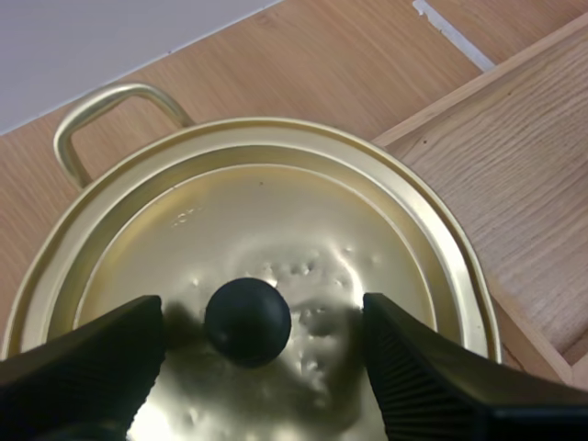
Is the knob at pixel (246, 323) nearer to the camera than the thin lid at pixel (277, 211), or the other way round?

knob

